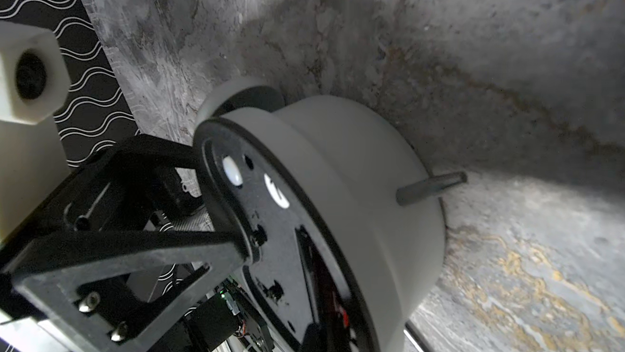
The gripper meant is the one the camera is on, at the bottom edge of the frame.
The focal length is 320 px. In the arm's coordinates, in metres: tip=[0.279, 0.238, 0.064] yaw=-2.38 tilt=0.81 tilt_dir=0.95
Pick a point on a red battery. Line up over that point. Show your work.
Red battery: pixel (346, 320)
Where the gripper would land: (437, 234)
Error right in the image ≈ 0.003 m
Error up in the image ≈ 0.012 m (measured in the arm's xy plane; from this camera angle, the point appears below the landing spot)
Image right, in the arm's axes = (cos(yaw), sin(yaw)) = (cos(-2.38), sin(-2.38)) = (-0.724, -0.690)
Image up, in the arm's axes = (-sin(yaw), cos(yaw)) = (0.690, -0.724)
Move = error right * image right + error up * image up = 0.003 * (-0.724, -0.690) + 0.012 * (0.690, -0.724) = (0.006, -0.011) m
Target = tip + move = (0.279, 0.238) + (0.006, -0.011) = (0.285, 0.227) m
Distance to move = sqrt(0.006^2 + (-0.011)^2) = 0.013 m
Lined up before moving (within 0.02 m)? 0.013 < 0.02, so yes
